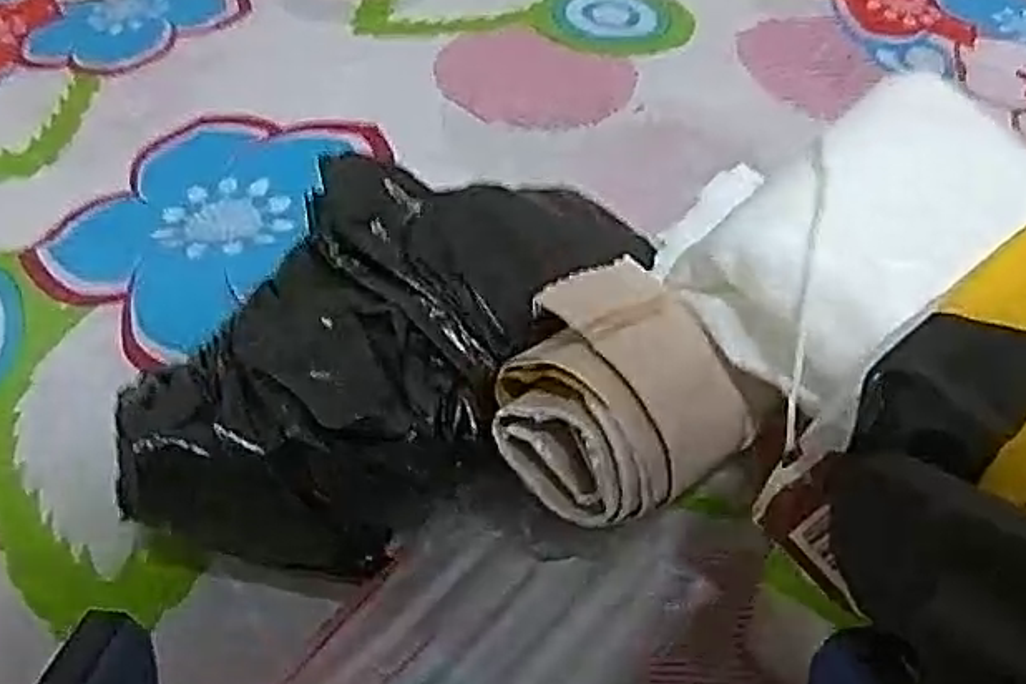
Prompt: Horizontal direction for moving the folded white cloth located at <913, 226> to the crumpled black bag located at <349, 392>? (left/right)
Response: left

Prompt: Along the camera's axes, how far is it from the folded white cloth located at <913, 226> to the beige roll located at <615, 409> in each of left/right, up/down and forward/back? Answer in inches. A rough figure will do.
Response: 2 to the left, 1 down, 1 back

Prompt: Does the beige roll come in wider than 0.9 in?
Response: yes

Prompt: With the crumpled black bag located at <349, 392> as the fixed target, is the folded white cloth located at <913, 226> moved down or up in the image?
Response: down

